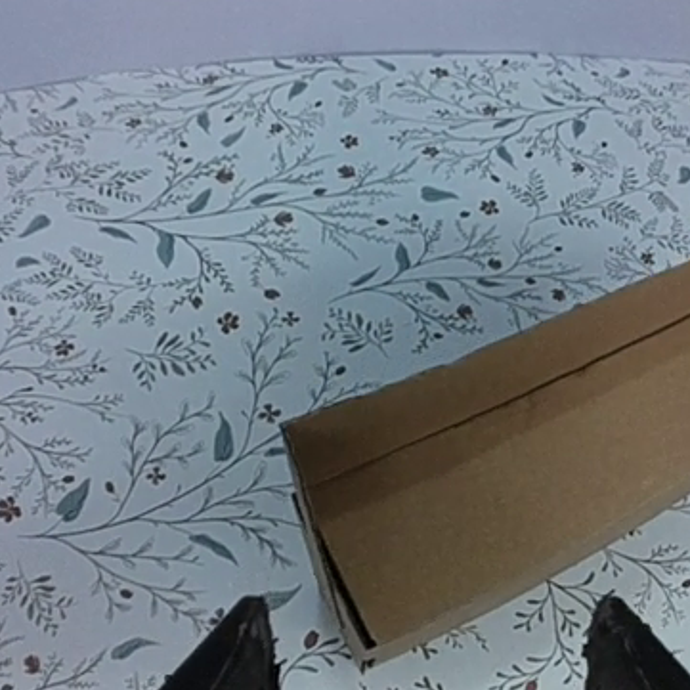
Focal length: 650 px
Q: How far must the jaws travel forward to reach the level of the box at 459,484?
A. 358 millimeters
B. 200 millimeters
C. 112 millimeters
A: C
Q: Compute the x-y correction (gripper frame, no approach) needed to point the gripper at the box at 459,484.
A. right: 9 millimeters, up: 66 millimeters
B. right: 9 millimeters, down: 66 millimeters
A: B
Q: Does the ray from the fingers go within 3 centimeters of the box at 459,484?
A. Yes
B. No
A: B
